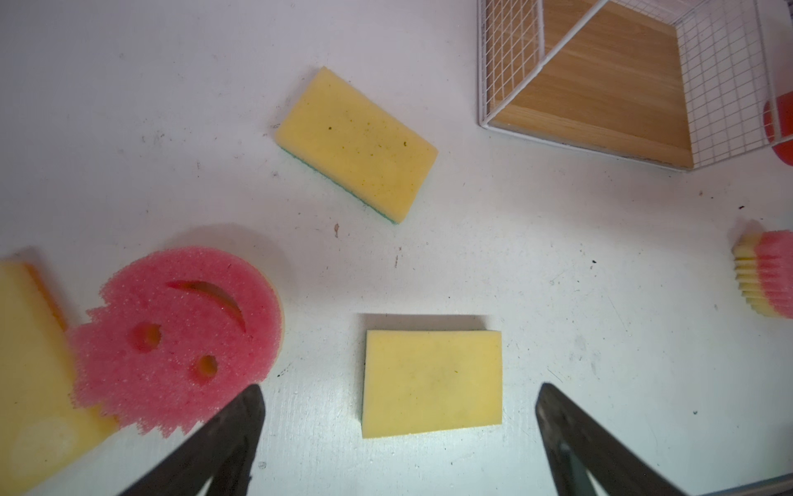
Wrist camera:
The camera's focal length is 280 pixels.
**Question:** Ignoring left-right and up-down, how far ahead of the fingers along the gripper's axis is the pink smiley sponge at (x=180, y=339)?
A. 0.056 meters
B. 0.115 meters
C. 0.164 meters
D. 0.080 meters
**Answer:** A. 0.056 meters

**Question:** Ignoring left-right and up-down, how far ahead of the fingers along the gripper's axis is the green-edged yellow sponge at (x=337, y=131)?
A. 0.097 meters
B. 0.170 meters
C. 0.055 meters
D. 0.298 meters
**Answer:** B. 0.170 meters

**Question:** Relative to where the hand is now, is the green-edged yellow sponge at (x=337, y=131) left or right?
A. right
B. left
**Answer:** B. left

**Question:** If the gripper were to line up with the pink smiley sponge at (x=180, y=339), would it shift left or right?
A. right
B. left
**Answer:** B. left

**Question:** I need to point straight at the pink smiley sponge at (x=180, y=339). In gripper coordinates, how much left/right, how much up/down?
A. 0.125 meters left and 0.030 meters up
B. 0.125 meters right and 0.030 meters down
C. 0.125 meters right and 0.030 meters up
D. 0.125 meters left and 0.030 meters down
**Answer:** D. 0.125 meters left and 0.030 meters down

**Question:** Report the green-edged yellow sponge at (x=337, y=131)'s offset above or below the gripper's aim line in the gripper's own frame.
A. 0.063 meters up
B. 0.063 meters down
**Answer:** A. 0.063 meters up

